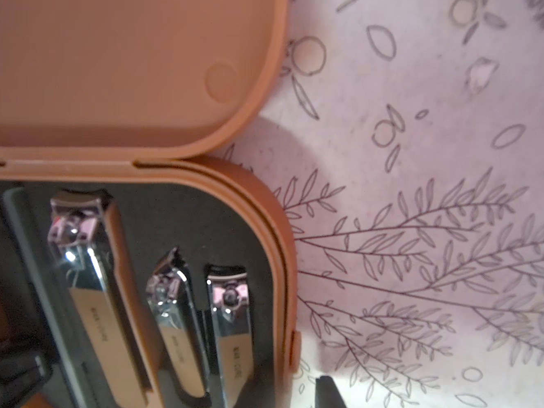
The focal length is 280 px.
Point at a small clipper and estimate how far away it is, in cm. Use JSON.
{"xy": [227, 280], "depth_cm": 8.4}
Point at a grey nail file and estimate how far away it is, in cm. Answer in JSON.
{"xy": [60, 312], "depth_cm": 9.4}
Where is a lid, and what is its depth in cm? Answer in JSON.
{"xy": [47, 78], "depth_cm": 7.4}
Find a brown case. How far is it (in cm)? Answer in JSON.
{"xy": [76, 90], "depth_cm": 7.4}
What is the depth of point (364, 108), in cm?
7.2
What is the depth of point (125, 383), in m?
0.10
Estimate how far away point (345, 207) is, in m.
0.08
